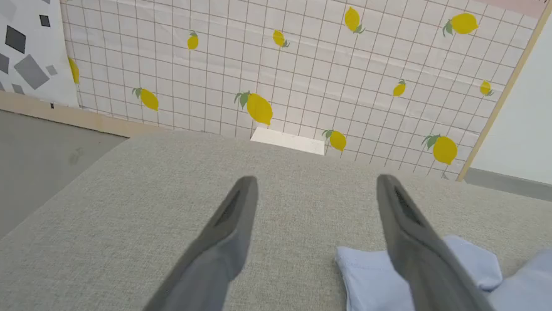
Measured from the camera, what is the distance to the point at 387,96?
818mm

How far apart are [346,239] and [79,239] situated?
0.753 ft

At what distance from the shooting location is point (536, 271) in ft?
0.87

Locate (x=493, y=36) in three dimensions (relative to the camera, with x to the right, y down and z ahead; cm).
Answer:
(52.4, -29.0, 70.4)

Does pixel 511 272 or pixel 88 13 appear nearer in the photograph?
pixel 511 272

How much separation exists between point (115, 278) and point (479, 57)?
0.87 m

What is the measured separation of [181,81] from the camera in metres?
0.89

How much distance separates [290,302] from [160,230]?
13.0 cm

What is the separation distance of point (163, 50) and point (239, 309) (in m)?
0.79

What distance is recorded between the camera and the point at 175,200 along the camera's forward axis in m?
0.31

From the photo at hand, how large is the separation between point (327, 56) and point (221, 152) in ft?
1.68

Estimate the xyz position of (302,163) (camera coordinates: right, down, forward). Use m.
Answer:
(0.033, 0.010, 0.400)

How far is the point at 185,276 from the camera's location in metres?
0.07

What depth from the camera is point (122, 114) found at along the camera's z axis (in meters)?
0.97

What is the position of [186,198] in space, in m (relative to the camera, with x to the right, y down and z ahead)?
(-0.089, 0.043, 0.315)

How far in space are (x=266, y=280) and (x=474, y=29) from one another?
2.566ft

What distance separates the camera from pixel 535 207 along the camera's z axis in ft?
1.30

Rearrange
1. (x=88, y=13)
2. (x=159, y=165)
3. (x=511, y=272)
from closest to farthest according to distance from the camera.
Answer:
1. (x=511, y=272)
2. (x=159, y=165)
3. (x=88, y=13)

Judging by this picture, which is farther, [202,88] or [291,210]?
[202,88]

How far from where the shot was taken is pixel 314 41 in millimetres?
782

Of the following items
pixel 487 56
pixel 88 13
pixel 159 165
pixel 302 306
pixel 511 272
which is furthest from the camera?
pixel 88 13

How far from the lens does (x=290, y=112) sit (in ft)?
2.90

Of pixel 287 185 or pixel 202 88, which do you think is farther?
pixel 202 88
